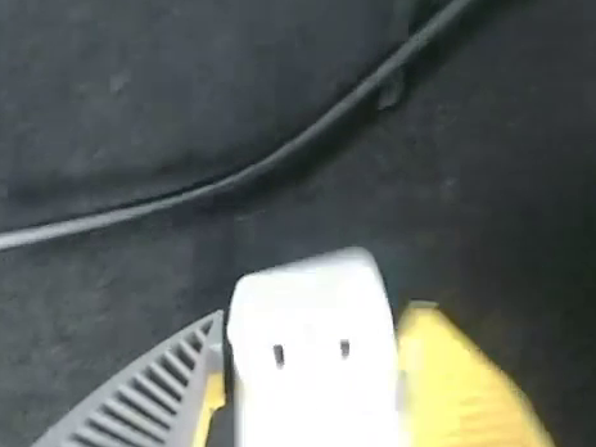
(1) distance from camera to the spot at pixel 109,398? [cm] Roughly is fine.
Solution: 9cm
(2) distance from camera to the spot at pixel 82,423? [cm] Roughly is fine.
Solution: 9cm
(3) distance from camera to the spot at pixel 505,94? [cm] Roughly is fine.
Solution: 11cm
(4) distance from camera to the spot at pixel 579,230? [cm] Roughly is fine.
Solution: 12cm
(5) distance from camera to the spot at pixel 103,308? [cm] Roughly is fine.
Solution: 12cm
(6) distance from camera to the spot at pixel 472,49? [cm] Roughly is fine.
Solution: 11cm
